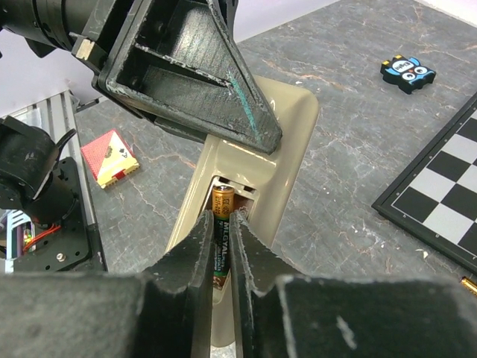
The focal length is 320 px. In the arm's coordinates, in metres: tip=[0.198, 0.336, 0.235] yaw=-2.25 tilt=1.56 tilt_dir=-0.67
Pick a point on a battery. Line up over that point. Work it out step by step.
Battery: pixel (222, 212)
Where the gripper would land: (222, 216)
Error right in the image ~ 0.001 m
Error up in the image ~ -0.003 m
Image right, in the arm's axes = (cos(yaw), sin(yaw)) = (cos(-2.25), sin(-2.25)) = (-0.628, -0.778)
Image up, in the arm's axes = (-sin(yaw), cos(yaw)) = (0.778, -0.628)
Move = error right * image right + error up * image up = 0.001 * (-0.628, -0.778) + (-0.003) * (0.778, -0.628) = (-0.003, 0.001) m
Goal = tip + move = (0.198, 0.336) + (-0.003, 0.001) = (0.195, 0.337) m
Distance to move = sqrt((-0.003)**2 + 0.001**2) = 0.003 m
Lined up already (within 0.02 m)? 0.003 < 0.02, so yes
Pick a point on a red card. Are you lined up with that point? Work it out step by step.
Red card: pixel (108, 156)
Where the gripper would land: (222, 216)
Error right in the image ~ -0.216 m
Error up in the image ~ 0.252 m
Image right, in the arm's axes = (cos(yaw), sin(yaw)) = (cos(-2.25), sin(-2.25)) = (-0.628, -0.778)
Image up, in the arm's axes = (-sin(yaw), cos(yaw)) = (0.778, -0.628)
Move = error right * image right + error up * image up = -0.216 * (-0.628, -0.778) + 0.252 * (0.778, -0.628) = (0.332, 0.010) m
Goal = tip + move = (0.198, 0.336) + (0.332, 0.010) = (0.530, 0.346) m
Distance to move = sqrt(0.332**2 + 0.010**2) = 0.332 m
Lined up (within 0.02 m)? 0.332 >= 0.02, so no
